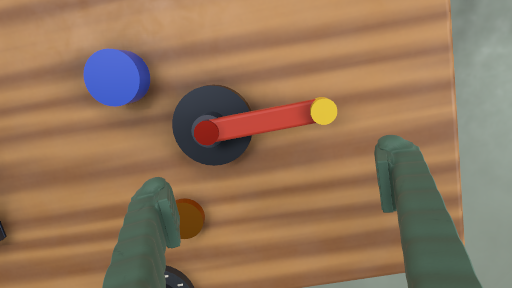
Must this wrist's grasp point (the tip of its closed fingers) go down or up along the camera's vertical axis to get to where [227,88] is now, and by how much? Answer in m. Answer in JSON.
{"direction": "up", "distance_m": 0.095}

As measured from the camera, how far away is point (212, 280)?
47.4cm

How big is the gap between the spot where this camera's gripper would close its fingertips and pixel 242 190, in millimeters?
213

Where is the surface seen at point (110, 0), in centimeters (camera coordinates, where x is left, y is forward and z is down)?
(17.5, 38.9, -17.2)

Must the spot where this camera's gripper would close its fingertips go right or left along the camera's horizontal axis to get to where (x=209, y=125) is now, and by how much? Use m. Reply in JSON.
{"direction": "left", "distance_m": 0.064}

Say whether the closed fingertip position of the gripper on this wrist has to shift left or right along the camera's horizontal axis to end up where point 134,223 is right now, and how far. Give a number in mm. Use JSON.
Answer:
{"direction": "left", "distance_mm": 77}

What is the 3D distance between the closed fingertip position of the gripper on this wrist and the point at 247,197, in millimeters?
216

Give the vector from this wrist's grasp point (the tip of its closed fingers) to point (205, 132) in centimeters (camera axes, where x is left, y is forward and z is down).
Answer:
(6.8, 12.7, -4.1)

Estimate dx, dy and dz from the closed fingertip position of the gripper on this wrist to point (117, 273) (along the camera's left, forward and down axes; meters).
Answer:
(0.066, -0.107, 0.022)

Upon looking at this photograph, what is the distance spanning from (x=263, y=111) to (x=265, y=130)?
0.070 feet

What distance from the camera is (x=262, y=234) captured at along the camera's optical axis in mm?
453

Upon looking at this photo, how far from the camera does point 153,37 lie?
39.7 centimetres

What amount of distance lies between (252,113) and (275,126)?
1.15 inches

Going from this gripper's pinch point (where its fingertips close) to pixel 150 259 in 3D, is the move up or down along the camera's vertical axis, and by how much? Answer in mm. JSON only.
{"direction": "down", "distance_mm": 21}

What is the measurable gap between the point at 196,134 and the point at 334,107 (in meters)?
0.153

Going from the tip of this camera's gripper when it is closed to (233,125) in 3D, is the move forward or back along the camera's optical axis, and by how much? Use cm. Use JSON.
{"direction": "forward", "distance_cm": 12.7}

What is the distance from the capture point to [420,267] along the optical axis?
0.315ft

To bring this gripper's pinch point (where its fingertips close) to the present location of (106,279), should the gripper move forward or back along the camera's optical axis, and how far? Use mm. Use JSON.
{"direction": "back", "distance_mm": 109}

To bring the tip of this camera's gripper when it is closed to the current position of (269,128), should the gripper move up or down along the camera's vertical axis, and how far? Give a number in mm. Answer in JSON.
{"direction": "up", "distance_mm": 45}

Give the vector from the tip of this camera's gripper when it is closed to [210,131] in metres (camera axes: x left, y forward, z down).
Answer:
(0.063, 0.127, -0.042)
